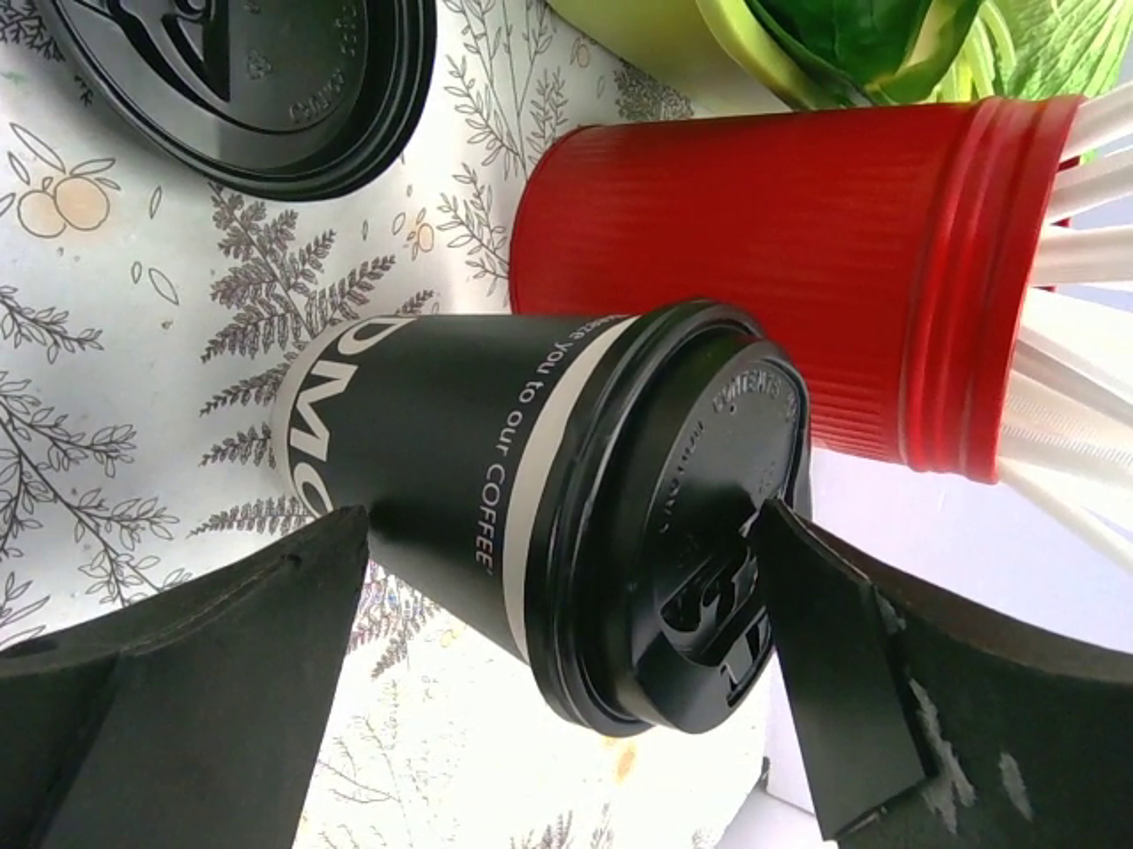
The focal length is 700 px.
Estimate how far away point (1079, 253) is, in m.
0.159
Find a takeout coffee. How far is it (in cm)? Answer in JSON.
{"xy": [563, 476], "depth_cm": 11.1}
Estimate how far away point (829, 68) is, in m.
0.188
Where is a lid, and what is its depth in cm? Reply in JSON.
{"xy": [285, 98], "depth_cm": 16.3}
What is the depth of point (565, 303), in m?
0.232
